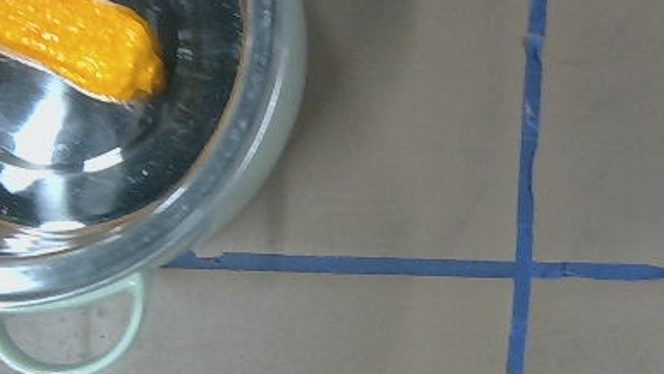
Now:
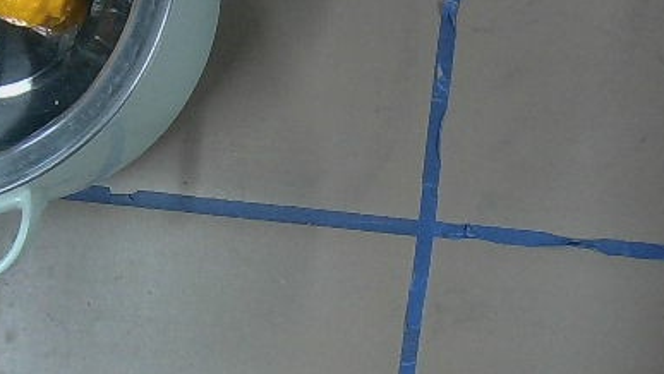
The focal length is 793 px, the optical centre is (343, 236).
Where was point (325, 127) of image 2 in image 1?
[412, 174]
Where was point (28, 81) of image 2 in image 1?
[115, 153]
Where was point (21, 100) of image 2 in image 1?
[111, 173]
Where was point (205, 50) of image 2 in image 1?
[295, 108]
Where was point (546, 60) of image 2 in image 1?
[636, 90]
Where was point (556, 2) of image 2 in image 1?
[643, 29]
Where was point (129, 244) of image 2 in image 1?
[218, 308]
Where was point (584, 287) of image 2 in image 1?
out of view
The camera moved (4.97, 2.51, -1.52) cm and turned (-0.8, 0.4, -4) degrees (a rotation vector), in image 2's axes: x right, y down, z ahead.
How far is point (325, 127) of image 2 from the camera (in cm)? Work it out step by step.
Match in image 1: (412, 174)
Lens distortion: small
Corrected for the turn = (412, 174) rotated by (0.8, -0.4, 4) degrees = (411, 168)
Shift in x = 411 − 325 = 86 px
Pixels from centre = 411 − 343 = 68 px
Depth = (focal length × move right − pixels from centre × move ahead) / shift = (793 × 4.97 − 68 × (-1.52)) / 86 = (3941.21 − (-103.36)) / 86 = 4044.57 / 86 = 47.0 cm
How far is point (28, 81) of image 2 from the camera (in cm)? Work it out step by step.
Match in image 1: (115, 153)
Lens distortion: small
Corrected for the turn = (115, 153) rotated by (0.8, -0.4, 4) degrees = (115, 126)
Shift in x = 115 − 28 = 87 px
Pixels from centre = 115 − 343 = -228 px
Depth = (focal length × move right − pixels from centre × move ahead) / shift = (793 × 4.97 − (-228) × (-1.52)) / 87 = (3941.21 − 346.56) / 87 = 3594.65 / 87 = 41.3 cm
